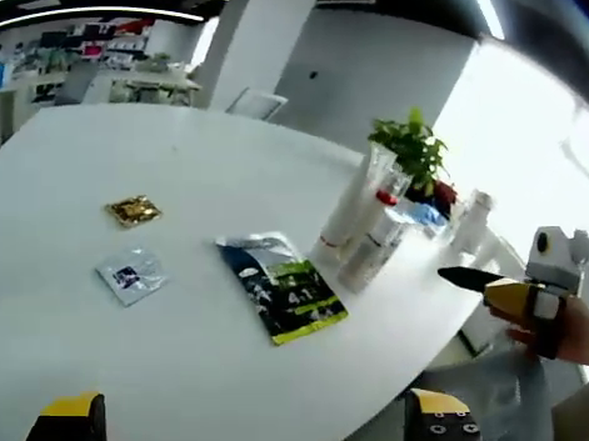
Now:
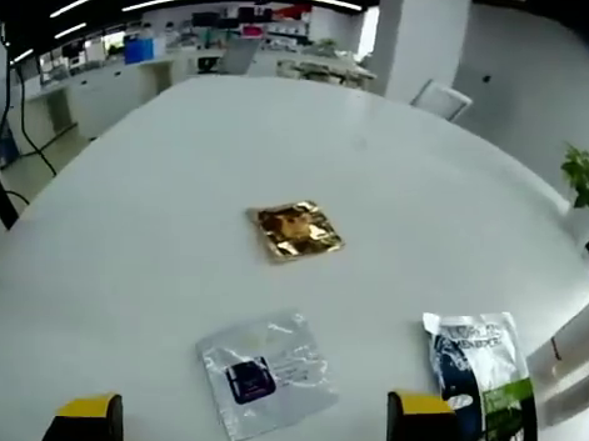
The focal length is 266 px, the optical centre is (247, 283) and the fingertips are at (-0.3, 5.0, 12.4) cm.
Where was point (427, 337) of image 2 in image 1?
[219, 247]
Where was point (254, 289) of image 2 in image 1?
[117, 241]
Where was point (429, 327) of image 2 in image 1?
[219, 243]
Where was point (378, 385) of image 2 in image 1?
[194, 271]
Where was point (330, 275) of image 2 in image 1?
[157, 229]
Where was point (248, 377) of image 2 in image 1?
[125, 276]
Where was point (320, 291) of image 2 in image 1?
[152, 237]
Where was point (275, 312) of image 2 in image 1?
[130, 248]
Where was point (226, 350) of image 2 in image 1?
[110, 267]
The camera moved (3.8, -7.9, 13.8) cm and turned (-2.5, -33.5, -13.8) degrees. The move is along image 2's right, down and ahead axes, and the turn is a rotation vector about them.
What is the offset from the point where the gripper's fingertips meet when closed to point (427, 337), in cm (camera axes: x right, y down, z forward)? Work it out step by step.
In image 1: (219, 247)
Lens distortion: too large to triangulate
Depth ≈ 14.9 cm
Right of the camera ≈ 12.4 cm
Down from the camera ≈ 3.8 cm
Offset = (right, down, depth) - fingertips = (12.4, 3.8, 14.9) - (-0.3, 5.0, 12.4) = (12.7, -1.2, 2.5) cm
Between the fingers? no
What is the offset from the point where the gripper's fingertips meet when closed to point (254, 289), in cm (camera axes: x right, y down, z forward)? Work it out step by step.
In image 1: (117, 241)
Lens distortion: too large to triangulate
Depth ≈ 17.3 cm
Right of the camera = (x - centre x) × depth / focal length = (254 - 247) × 17.3 / 266 = 0.5 cm
Down from the camera = (y - centre y) × depth / focal length = (289 - 283) × 17.3 / 266 = 0.4 cm
Offset = (right, down, depth) - fingertips = (0.5, 0.4, 17.3) - (-0.3, 5.0, 12.4) = (0.8, -4.6, 4.9) cm
Between the fingers? no
